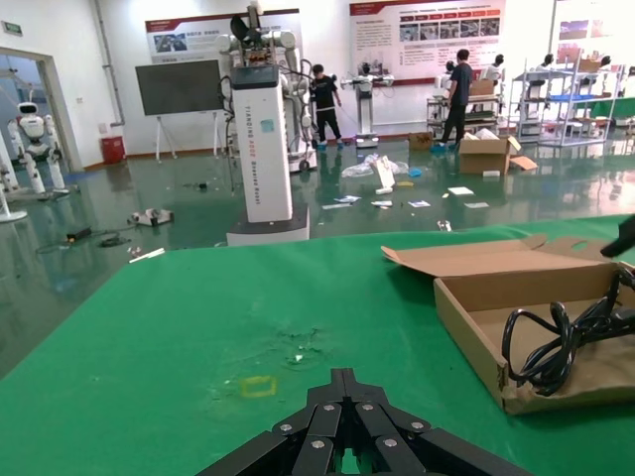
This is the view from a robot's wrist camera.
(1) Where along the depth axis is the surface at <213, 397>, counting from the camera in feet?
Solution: Around 1.4 feet
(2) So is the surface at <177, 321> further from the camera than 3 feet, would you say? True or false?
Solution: False
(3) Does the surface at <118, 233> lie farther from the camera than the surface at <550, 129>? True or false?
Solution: False
